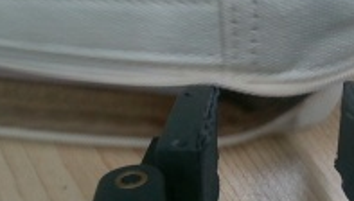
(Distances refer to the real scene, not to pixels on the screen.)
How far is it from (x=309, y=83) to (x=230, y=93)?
0.05 metres

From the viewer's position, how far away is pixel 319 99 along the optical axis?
13.1 centimetres

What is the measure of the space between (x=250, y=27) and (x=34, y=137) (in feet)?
0.28

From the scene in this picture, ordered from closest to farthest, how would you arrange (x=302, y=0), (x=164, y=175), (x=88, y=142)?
(x=164, y=175) → (x=302, y=0) → (x=88, y=142)

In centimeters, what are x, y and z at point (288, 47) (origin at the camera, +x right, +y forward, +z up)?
(3.0, 10.2, 1.4)

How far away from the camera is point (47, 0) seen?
10.5 cm

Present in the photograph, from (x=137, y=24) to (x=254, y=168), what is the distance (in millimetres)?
62

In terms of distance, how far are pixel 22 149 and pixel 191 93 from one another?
0.08 meters

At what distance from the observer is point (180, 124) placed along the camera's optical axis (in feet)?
0.26

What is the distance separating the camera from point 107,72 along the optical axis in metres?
0.09

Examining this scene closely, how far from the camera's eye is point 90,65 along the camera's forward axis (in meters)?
0.09

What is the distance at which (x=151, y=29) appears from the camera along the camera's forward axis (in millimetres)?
90

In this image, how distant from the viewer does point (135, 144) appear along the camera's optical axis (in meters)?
0.14

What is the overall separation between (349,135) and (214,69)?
0.116 feet

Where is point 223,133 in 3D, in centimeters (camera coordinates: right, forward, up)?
(1.6, 13.3, -1.1)

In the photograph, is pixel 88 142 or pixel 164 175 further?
pixel 88 142

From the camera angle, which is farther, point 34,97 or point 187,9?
point 34,97

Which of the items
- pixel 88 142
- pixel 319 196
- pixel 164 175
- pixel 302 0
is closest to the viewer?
pixel 164 175

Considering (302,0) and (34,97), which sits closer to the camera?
(302,0)

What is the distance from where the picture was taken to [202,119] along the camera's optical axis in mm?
80

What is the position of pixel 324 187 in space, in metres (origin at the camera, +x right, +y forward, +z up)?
(0.048, 0.122, -0.029)

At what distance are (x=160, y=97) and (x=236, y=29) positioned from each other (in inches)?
1.70

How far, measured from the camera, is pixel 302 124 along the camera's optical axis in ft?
0.43
